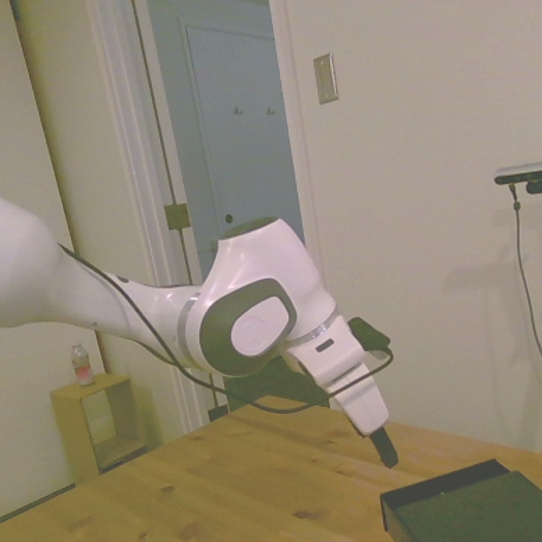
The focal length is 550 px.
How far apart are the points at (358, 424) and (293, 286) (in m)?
0.167
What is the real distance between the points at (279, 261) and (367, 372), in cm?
15.2
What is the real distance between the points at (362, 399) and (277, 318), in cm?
12.9
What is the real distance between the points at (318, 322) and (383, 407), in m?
0.120
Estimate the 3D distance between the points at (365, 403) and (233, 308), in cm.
17.8
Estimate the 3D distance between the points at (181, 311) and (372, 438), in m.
0.270
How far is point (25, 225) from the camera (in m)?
0.422
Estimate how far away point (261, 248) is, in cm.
56.4
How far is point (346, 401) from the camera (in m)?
0.592
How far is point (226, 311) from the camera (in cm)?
52.9
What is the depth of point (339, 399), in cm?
59.1
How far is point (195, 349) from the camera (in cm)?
53.9
